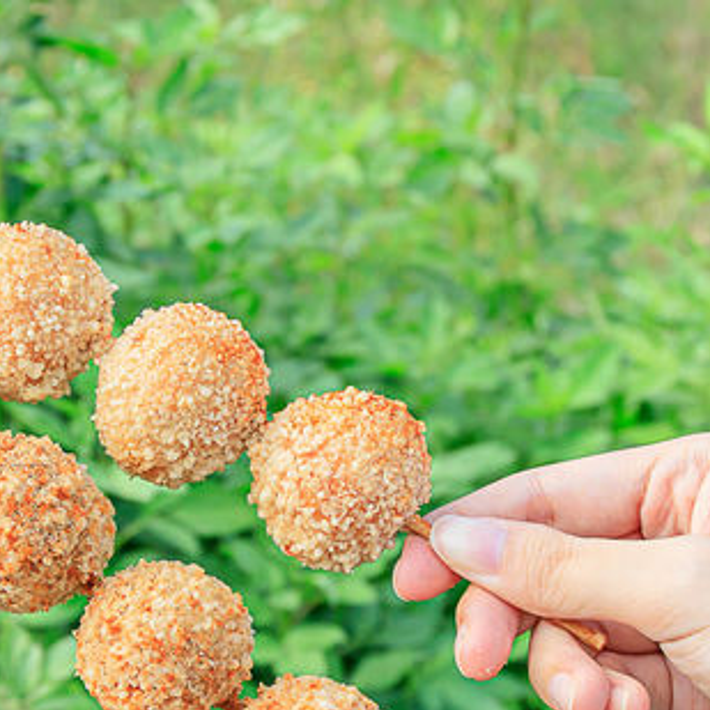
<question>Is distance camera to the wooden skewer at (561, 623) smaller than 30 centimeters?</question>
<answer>nope</answer>
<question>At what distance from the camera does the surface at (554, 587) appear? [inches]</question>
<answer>16.8 inches</answer>
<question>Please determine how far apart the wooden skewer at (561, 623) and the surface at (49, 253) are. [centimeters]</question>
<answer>16.5 centimeters</answer>
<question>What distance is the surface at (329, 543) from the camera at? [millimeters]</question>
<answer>386 millimeters</answer>
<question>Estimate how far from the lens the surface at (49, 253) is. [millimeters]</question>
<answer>384 millimeters</answer>
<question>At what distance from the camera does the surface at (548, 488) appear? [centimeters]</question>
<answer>49.8 centimeters</answer>
